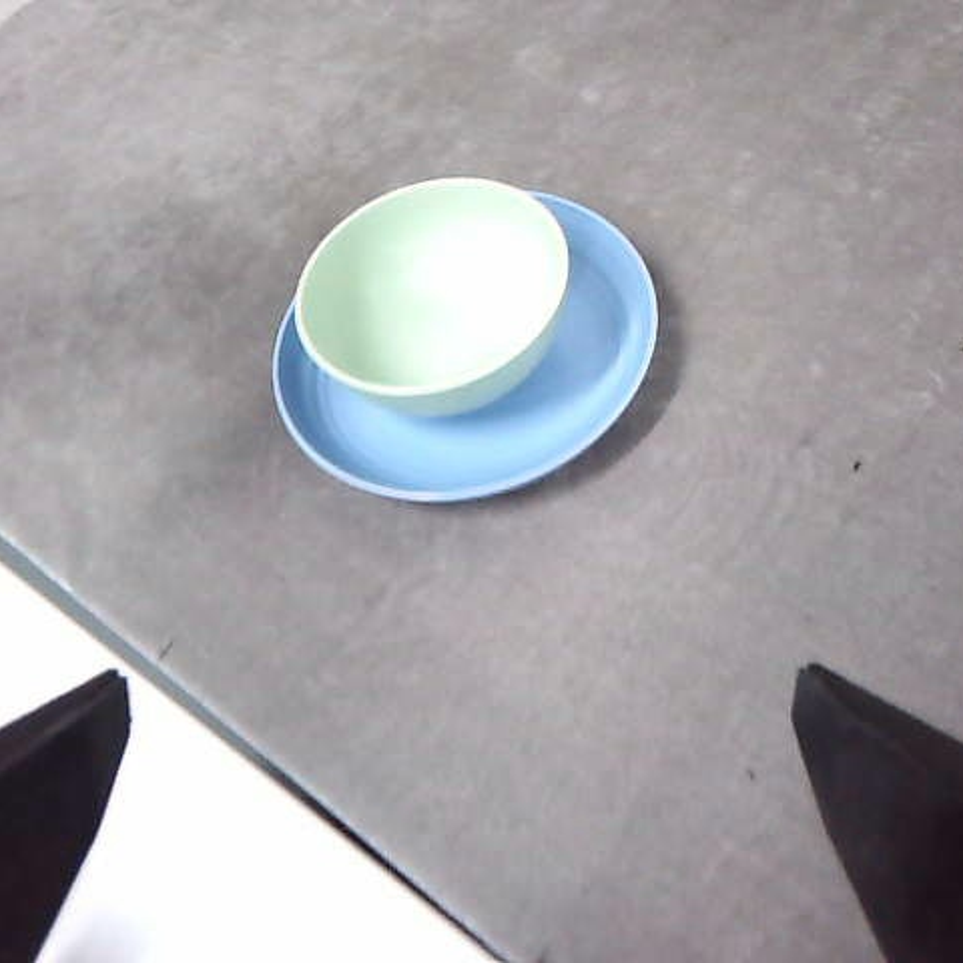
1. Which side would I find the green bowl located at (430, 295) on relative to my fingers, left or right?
Left, as far as I can tell.
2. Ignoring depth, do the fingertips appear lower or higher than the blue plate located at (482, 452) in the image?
The fingertips are lower in the image.
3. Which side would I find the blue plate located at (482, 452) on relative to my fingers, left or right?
Right, as far as I can tell.
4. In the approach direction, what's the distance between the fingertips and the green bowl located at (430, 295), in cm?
Looks like 38.7 cm.
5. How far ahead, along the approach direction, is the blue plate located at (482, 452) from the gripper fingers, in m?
The blue plate located at (482, 452) is 0.311 m ahead.
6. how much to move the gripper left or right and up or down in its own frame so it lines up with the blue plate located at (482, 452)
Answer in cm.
The alignment correction needed for the blue plate located at (482, 452) in the gripper frame is 1.0 cm right and 7.5 cm down.
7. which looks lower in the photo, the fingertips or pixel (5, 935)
In the photo, pixel (5, 935) appears lower than the fingertips.
